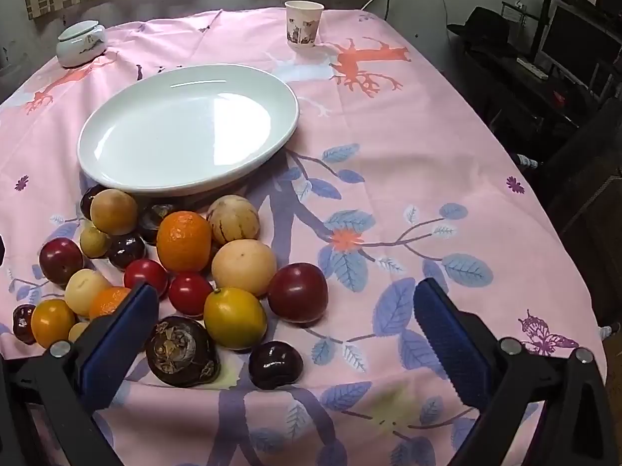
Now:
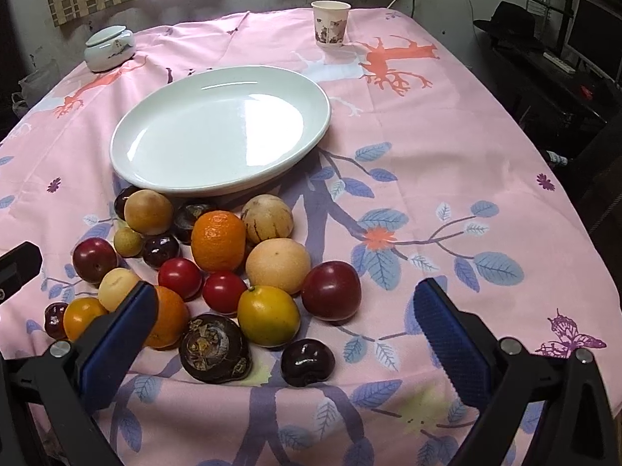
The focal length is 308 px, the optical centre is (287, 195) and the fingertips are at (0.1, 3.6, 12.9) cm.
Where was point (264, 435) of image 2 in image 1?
[235, 439]
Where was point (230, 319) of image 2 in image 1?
[196, 321]
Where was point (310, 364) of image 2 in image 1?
[278, 367]
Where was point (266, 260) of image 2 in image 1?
[231, 262]
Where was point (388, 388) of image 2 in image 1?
[358, 390]
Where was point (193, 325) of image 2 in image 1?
[160, 327]
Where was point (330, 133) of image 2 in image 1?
[298, 133]
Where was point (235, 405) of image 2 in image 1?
[204, 408]
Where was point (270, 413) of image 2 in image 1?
[240, 416]
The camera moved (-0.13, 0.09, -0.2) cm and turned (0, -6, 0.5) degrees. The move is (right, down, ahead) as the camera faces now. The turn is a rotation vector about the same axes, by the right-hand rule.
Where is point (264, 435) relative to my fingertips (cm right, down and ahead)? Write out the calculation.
Match in image 1: (235, 439)
Lens distortion: too large to triangulate
Depth: about 12.9 cm
Right of the camera: about -1.3 cm
Down from the camera: about 13.1 cm
From the fingertips = (right, down, depth) - fingertips = (-1.3, 13.1, 12.9) - (0.1, 3.6, 12.9) = (-1.4, 9.5, 0.0) cm
Between the fingers? no
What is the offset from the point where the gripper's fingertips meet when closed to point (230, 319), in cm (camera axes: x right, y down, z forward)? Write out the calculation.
Match in image 1: (196, 321)
Lens distortion: too large to triangulate
Depth: about 18.5 cm
Right of the camera: about -3.6 cm
Down from the camera: about 8.0 cm
From the fingertips = (right, down, depth) - fingertips = (-3.6, 8.0, 18.5) - (0.1, 3.6, 12.9) = (-3.7, 4.4, 5.6) cm
Between the fingers? no
